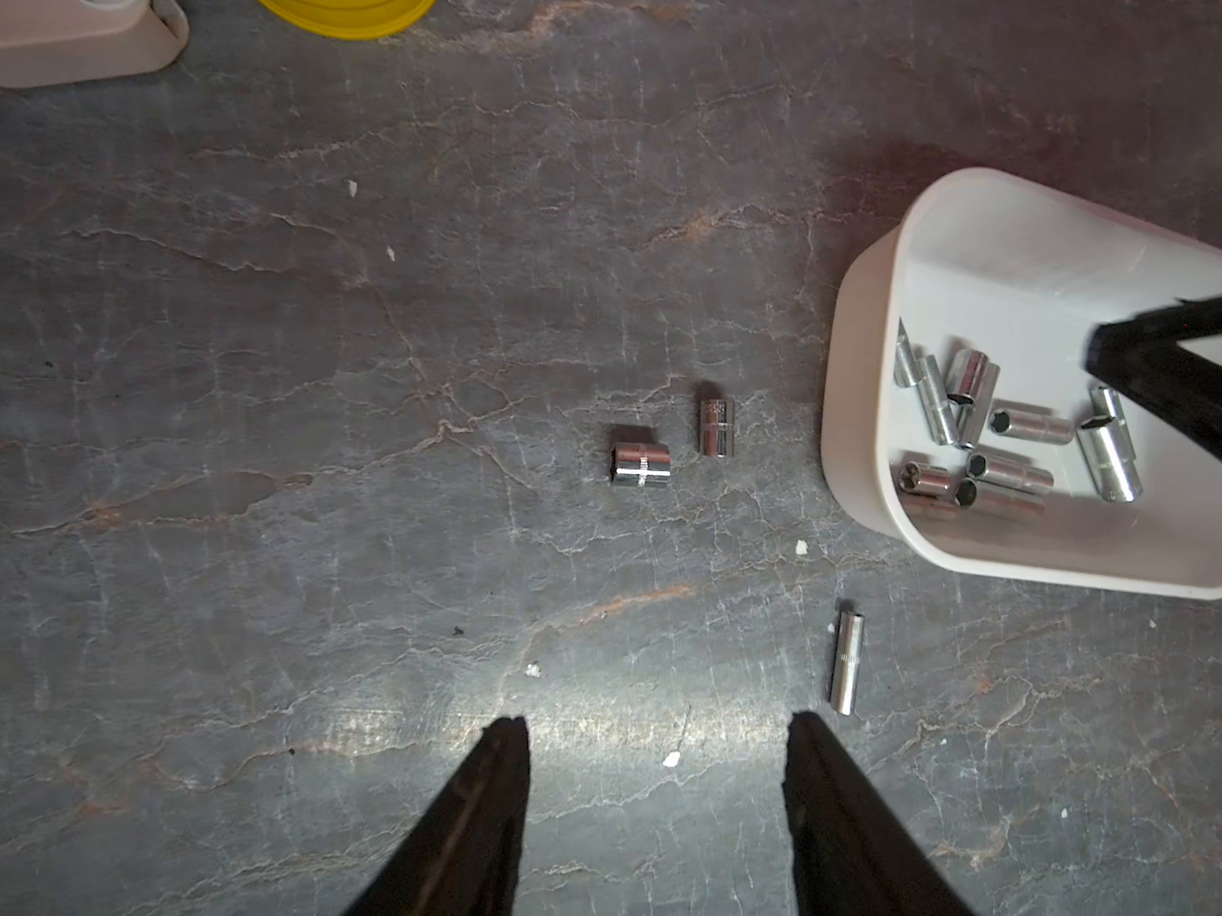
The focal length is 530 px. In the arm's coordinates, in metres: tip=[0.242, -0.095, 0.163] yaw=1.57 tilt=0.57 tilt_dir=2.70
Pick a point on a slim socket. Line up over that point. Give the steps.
Slim socket: at (852, 623)
Going straight down, the gripper lands at: (566, 571)
Gap right in the picture ≈ 0.148 m
Gap up in the picture ≈ -0.032 m
Picture right, in the arm's axes = (cos(yaw), sin(yaw)) = (cos(1.57), sin(1.57)) = (0.001, 1.000)
Picture up, in the arm's axes = (-sin(yaw), cos(yaw)) = (-1.000, 0.001)
Move = gap right * picture right + gap up * picture up = 0.148 * (0.001, 1.000) + (-0.032) * (-1.000, 0.001) = (0.032, 0.148) m
Target = tip + move = (0.242, -0.095) + (0.032, 0.148) = (0.274, 0.053) m
Distance to move = sqrt(0.032^2 + 0.148^2) = 0.151 m
Already lined up (within 0.02 m)? 0.151 >= 0.02, so no
